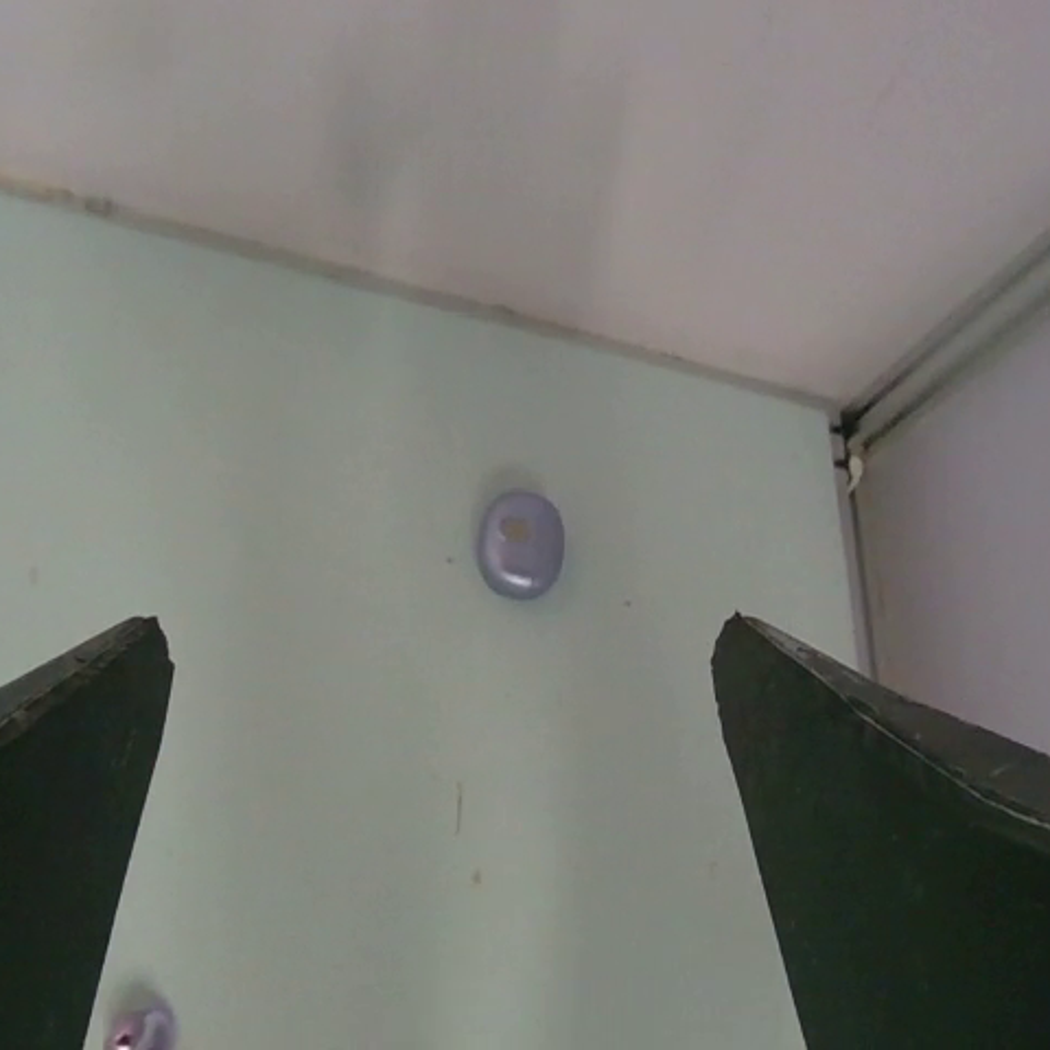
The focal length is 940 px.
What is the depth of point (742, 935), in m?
0.476
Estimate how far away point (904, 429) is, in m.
0.657
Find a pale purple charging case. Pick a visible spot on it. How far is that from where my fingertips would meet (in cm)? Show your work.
Where the fingertips would meet: pixel (439, 637), depth ~ 14.9 cm
Pale purple charging case: pixel (521, 526), depth ~ 53.2 cm
Ahead = object depth - fingertip depth = 53.2 - 14.9 = 38.3 cm
Right of the fingertips ~ 4.5 cm
Down from the fingertips ~ -1.9 cm
Straight-line distance = sqrt(ahead**2 + right**2 + down**2) = sqrt(38.3**2 + 4.5**2 + (-1.9)**2) = 38.6 cm
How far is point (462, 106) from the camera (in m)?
0.505
